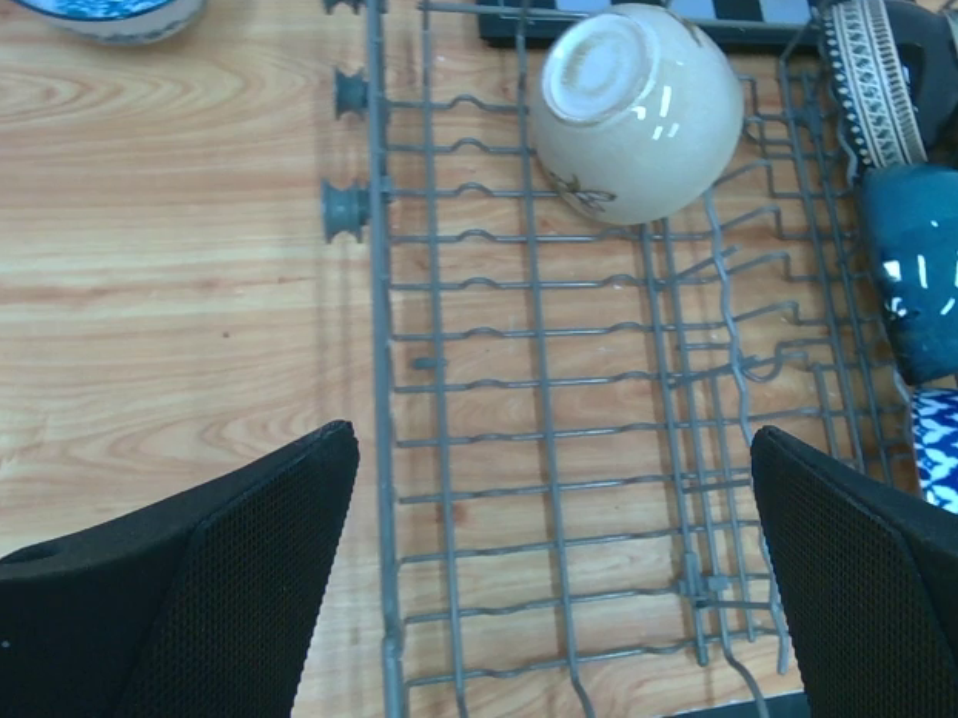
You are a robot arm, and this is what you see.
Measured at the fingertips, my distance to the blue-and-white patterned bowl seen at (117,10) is 40 cm.
